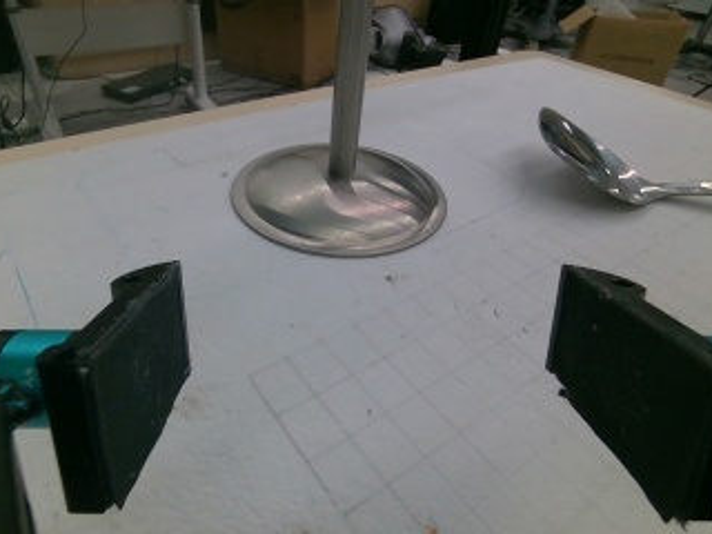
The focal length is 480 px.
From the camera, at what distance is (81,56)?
6.873 feet

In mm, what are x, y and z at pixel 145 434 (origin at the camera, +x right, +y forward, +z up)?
(-35, 77, -28)

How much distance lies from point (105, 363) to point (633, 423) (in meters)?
0.083

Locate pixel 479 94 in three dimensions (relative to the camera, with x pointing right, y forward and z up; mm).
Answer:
(132, 530, 186)

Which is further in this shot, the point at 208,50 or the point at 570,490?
the point at 208,50

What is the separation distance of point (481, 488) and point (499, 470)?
0.038ft

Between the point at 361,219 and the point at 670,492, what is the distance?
9.90 inches

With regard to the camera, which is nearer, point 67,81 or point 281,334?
point 281,334

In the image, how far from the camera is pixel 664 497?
75 mm

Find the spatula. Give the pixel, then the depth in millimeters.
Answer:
(617, 167), 351 millimeters

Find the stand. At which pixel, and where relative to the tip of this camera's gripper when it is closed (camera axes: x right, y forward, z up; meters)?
[339,201], offset (-0.013, 0.211, 0.051)

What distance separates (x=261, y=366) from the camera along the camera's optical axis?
0.218m

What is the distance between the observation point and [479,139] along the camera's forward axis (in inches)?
17.16

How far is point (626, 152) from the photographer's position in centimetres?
44.2

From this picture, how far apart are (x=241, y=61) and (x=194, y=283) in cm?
235.8

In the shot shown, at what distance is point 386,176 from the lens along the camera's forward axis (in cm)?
35.5

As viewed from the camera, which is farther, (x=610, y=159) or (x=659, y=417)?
(x=610, y=159)

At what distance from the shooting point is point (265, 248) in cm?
28.7

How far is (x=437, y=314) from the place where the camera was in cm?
25.6
